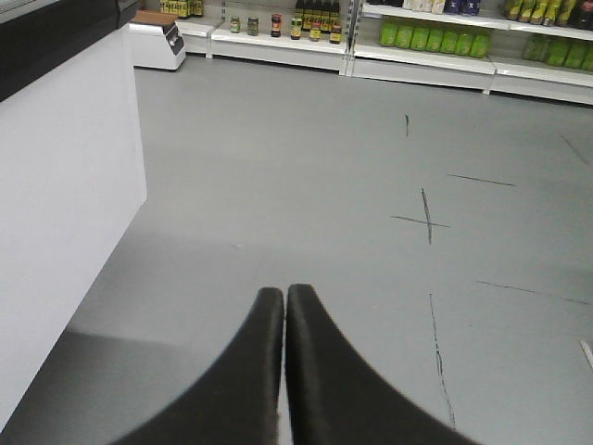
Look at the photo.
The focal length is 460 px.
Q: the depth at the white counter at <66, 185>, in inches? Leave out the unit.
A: 29.9
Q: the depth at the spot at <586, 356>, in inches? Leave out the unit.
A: 50.8
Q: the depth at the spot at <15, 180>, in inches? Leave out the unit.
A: 24.4
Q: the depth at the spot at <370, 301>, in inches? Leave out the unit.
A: 54.6
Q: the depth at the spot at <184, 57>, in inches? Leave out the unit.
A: 121.9
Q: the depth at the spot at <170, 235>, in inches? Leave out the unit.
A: 61.4
